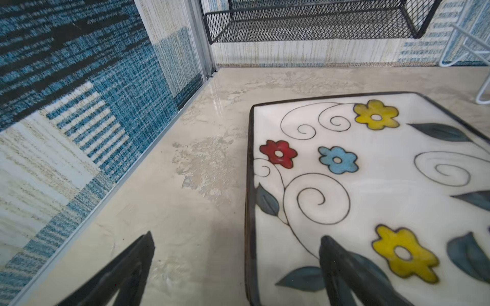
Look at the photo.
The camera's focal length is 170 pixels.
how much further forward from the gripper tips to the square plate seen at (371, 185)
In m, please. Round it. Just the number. 0.06
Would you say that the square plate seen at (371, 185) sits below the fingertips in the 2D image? no
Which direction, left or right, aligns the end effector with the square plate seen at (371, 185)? right
